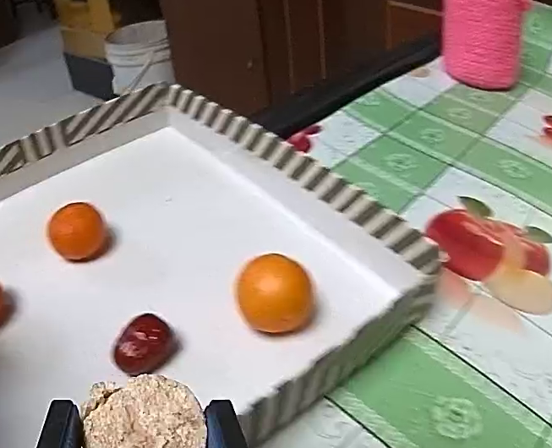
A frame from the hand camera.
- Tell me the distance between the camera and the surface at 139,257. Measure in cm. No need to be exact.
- 26 cm
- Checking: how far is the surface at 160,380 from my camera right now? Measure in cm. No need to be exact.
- 11 cm
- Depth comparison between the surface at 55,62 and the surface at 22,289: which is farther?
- the surface at 55,62
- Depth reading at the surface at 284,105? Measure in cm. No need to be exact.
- 41 cm
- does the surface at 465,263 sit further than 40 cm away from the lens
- no
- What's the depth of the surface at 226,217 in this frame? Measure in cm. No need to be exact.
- 29 cm
